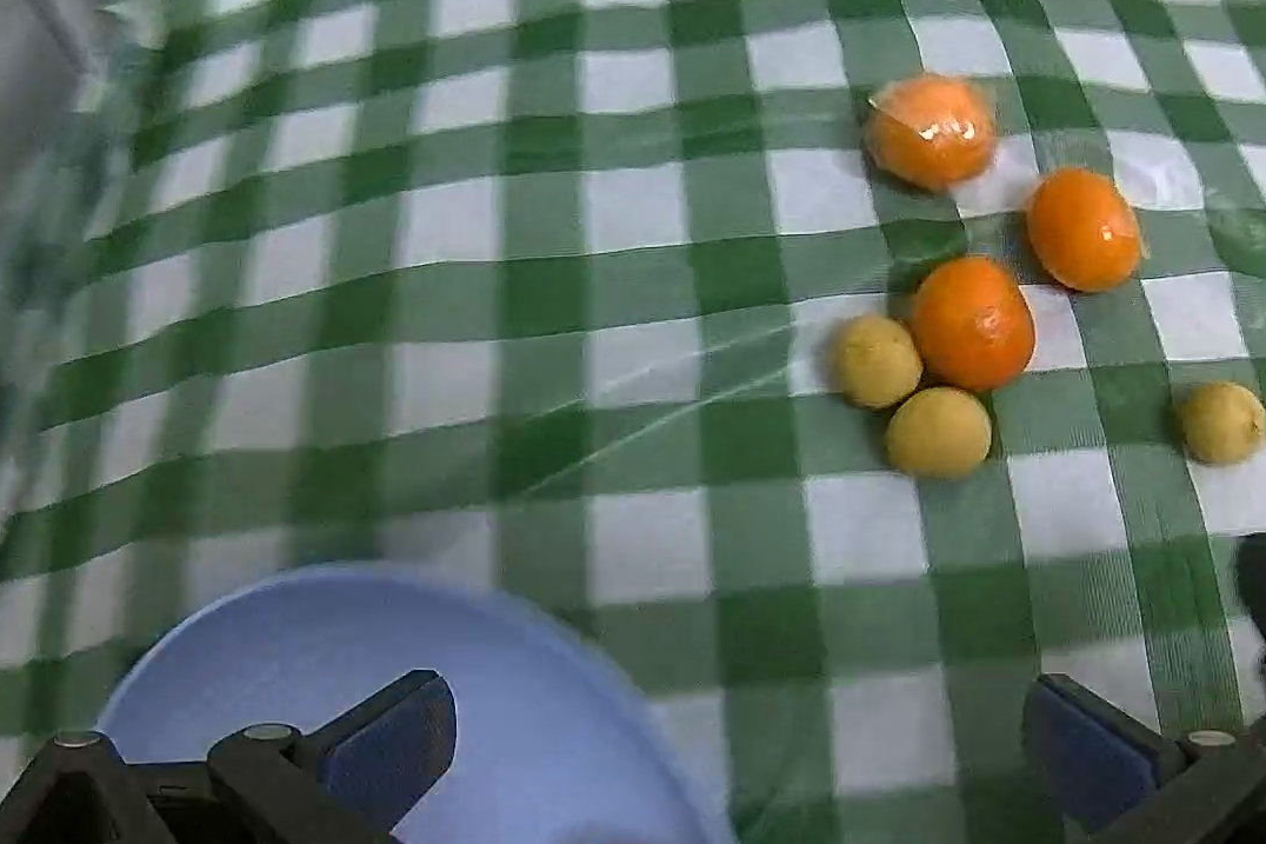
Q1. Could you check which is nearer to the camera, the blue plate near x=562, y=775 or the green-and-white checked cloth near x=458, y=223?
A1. blue plate

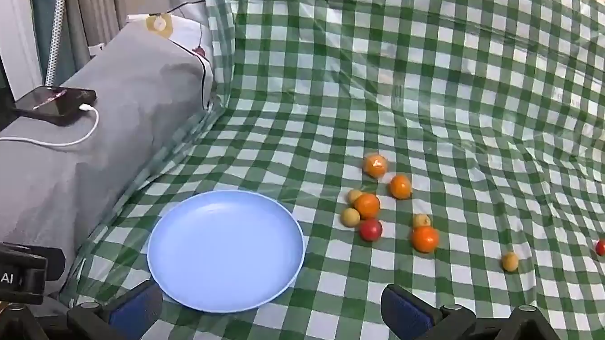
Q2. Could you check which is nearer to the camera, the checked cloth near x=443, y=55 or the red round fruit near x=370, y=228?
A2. red round fruit

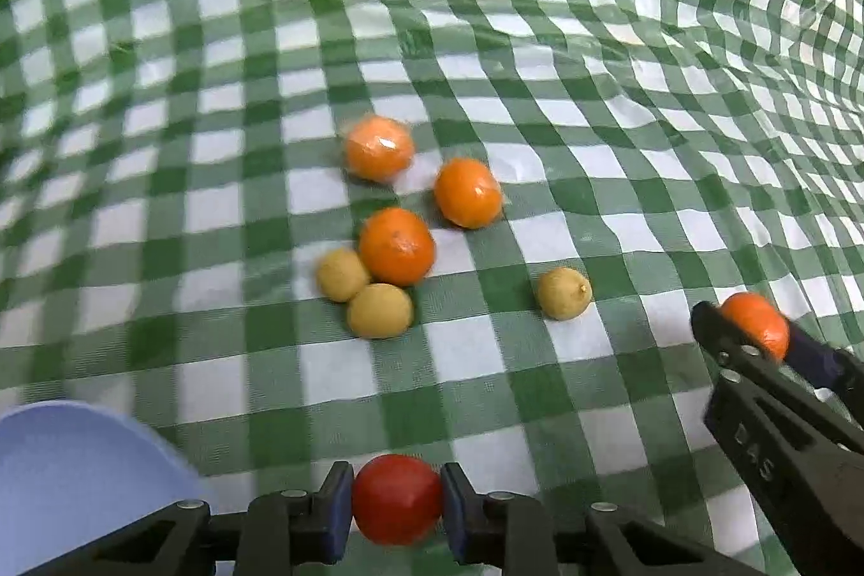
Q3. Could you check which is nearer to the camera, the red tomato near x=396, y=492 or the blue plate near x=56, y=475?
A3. red tomato

